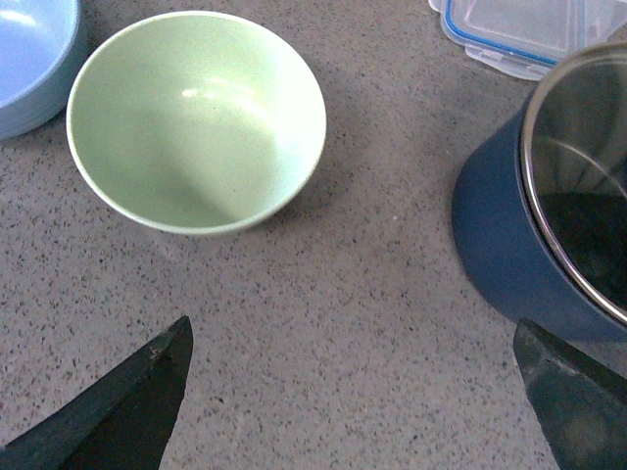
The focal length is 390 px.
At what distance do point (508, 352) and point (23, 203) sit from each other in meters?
0.325

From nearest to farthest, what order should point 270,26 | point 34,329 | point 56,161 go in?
point 34,329
point 56,161
point 270,26

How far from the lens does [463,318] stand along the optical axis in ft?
0.855

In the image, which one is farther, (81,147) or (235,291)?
(235,291)

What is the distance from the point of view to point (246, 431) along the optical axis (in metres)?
0.223

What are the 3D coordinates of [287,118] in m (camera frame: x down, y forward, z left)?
(-0.078, 0.251, 0.017)

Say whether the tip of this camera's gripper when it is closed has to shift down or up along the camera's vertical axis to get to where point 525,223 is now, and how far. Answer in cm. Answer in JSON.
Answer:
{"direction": "up", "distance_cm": 3.1}

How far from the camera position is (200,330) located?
23.3 centimetres

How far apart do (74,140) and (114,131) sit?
32 mm

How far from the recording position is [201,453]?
0.217m

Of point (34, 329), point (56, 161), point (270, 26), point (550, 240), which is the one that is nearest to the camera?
point (550, 240)

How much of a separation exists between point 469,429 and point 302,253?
0.502ft

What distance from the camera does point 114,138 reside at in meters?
0.221

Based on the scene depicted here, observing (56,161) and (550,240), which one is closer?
(550,240)

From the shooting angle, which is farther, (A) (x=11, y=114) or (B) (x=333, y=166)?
(B) (x=333, y=166)

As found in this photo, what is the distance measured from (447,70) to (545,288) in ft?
0.642

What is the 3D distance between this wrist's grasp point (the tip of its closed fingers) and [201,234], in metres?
0.115

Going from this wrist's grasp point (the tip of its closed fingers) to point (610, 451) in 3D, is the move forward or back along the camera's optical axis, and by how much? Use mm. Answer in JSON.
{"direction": "back", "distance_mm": 28}

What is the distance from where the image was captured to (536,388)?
0.299ft

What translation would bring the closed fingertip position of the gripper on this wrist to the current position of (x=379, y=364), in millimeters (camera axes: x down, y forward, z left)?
(56, 144, -33)

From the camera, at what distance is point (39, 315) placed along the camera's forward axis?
0.729ft

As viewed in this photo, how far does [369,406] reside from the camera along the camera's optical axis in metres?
0.237

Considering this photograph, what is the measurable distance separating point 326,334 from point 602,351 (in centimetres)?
19.6

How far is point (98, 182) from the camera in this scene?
0.631 feet

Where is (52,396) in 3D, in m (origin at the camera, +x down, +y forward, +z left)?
(0.087, 0.213, 0.145)

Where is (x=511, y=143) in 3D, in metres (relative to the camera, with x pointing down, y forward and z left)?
(-0.051, 0.204, -0.104)

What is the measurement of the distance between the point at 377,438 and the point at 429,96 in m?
0.247
